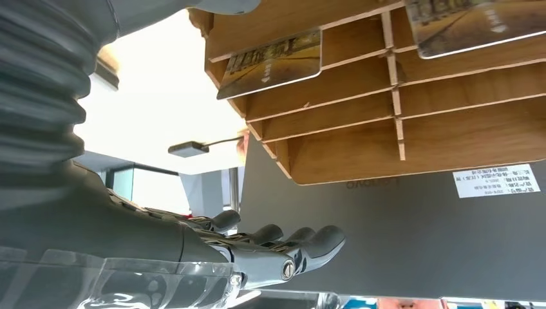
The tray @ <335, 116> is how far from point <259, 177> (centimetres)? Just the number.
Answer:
21.7
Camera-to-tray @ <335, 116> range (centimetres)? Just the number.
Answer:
21.2
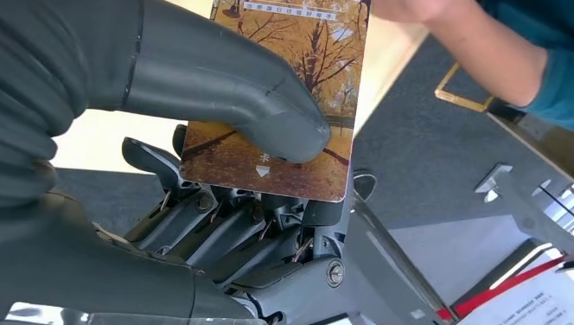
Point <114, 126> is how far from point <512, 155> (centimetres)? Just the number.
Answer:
314.2
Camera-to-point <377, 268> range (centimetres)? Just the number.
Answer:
132.8
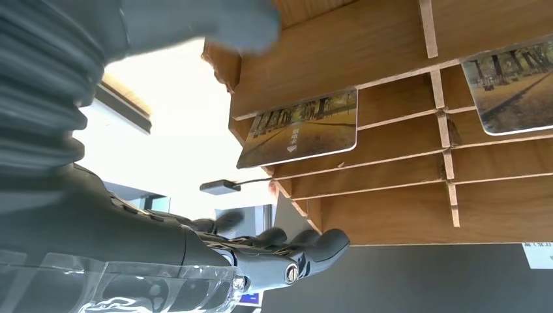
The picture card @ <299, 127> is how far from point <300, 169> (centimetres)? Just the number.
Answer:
6.1
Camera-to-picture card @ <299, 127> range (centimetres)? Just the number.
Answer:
13.2
